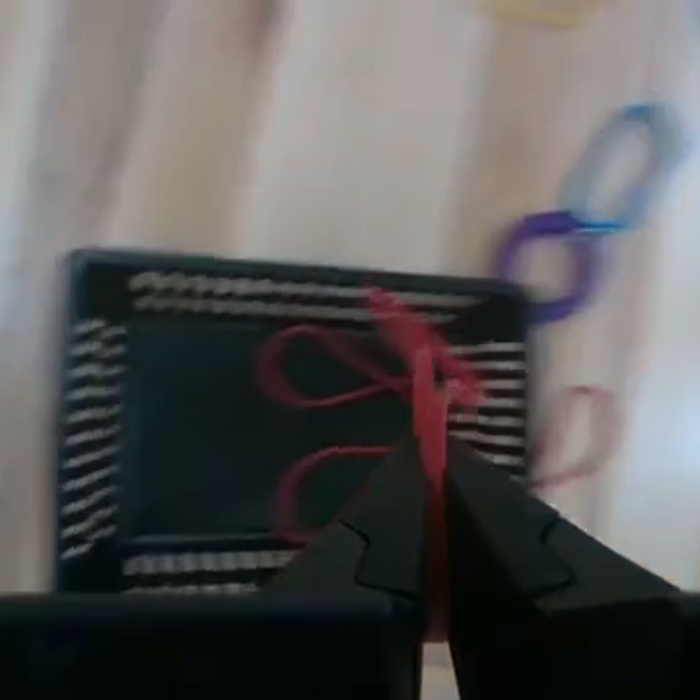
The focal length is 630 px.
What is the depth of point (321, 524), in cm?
24.6
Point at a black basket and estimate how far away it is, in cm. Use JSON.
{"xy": [181, 444], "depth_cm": 23.5}
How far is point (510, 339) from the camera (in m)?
0.227
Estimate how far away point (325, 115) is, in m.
0.258
